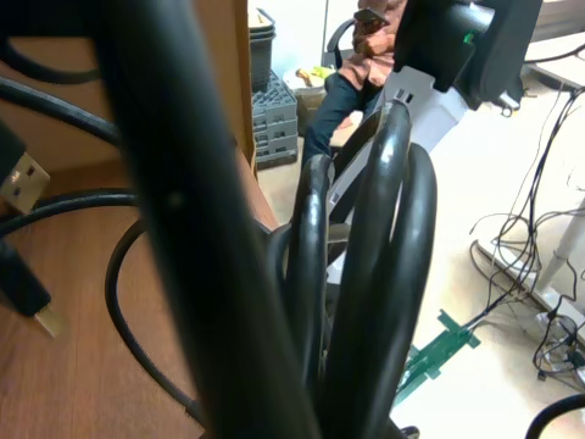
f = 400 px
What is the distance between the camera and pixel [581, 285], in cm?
152.0 centimetres
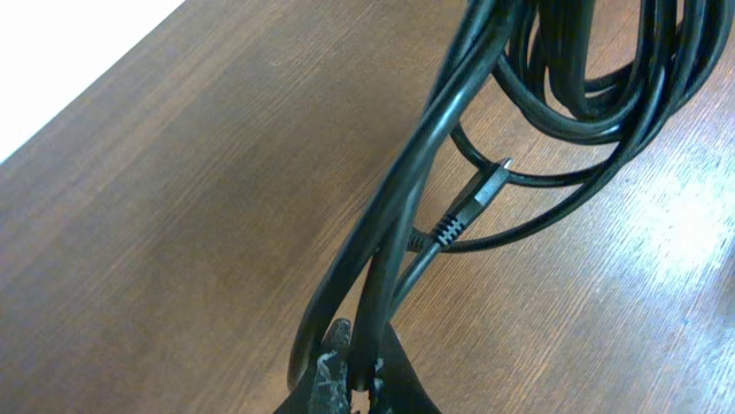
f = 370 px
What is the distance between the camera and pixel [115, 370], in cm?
32.4 centimetres
